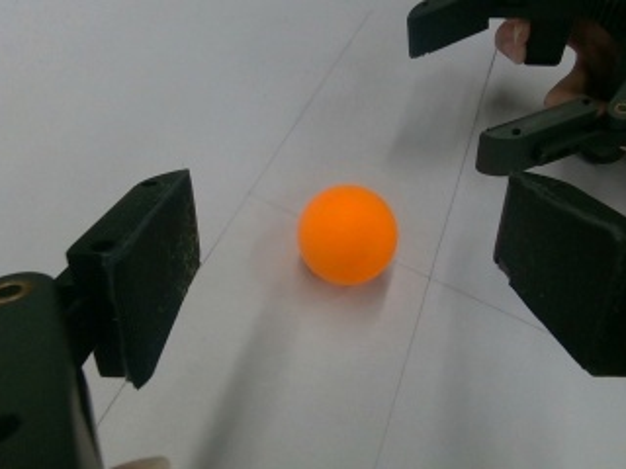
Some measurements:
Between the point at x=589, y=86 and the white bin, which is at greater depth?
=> white bin not visible
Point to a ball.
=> x=347, y=235
